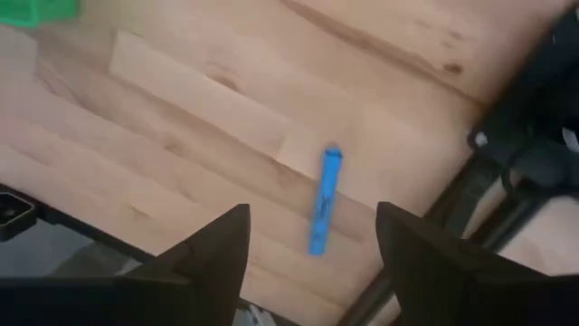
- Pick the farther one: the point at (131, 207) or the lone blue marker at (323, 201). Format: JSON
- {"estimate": "point at (131, 207)"}
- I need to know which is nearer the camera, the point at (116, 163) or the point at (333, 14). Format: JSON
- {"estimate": "point at (333, 14)"}
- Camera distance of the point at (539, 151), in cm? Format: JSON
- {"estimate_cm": 23.6}
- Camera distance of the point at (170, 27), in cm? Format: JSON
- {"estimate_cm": 27.4}
